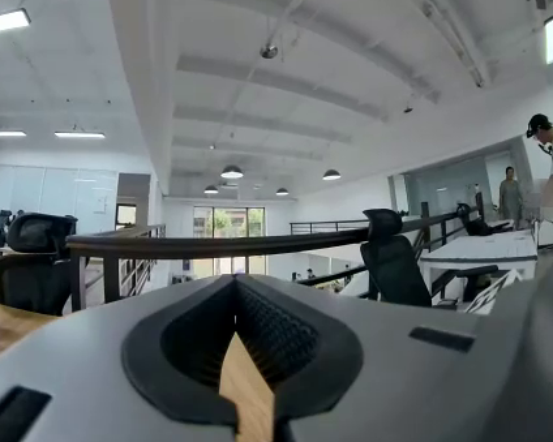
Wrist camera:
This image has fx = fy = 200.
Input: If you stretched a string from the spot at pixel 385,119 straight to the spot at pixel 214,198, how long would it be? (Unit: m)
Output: 6.51
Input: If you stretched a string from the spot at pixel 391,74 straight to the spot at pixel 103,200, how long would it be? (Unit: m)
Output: 7.30
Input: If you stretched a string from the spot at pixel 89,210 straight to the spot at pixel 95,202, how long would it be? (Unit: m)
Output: 0.28
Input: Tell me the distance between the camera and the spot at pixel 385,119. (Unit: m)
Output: 4.96
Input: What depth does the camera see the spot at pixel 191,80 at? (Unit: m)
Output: 2.87
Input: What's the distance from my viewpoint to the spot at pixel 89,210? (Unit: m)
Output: 3.77
